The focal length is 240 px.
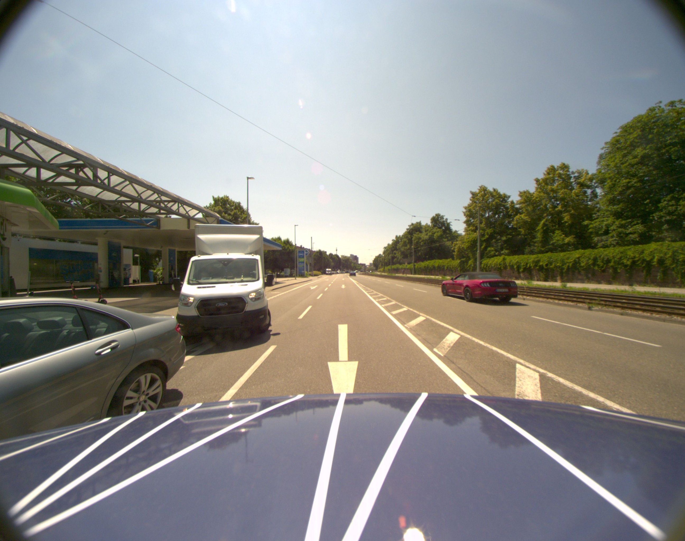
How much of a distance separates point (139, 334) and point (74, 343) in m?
0.61

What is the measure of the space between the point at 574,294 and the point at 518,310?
8.08 metres

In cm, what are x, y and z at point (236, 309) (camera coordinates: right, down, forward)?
(-238, 80, 534)

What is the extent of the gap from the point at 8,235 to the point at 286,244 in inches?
2325

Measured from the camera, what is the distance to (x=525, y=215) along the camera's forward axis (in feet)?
110

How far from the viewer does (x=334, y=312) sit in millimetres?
9745

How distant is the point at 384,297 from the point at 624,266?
751 inches

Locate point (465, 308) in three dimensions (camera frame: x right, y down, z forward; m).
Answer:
(5.14, 1.47, 10.15)

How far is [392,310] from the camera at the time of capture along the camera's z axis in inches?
383

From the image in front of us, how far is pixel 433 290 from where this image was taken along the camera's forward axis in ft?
62.1

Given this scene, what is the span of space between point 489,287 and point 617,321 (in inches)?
138

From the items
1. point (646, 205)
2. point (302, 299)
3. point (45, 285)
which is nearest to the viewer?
point (302, 299)

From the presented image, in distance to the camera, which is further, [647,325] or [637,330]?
[647,325]

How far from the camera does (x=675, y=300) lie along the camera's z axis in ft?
37.5

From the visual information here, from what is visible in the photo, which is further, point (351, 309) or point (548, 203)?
point (548, 203)

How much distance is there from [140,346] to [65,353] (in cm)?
64

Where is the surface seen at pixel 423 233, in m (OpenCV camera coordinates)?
(22.17, -11.07, 67.05)

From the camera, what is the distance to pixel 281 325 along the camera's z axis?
775 centimetres

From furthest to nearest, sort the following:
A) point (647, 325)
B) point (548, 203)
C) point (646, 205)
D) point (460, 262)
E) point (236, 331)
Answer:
1. point (460, 262)
2. point (548, 203)
3. point (646, 205)
4. point (647, 325)
5. point (236, 331)

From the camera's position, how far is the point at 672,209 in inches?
660

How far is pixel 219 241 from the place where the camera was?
7.65 meters

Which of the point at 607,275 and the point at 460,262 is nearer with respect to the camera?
the point at 607,275

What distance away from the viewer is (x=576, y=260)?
21.4 meters
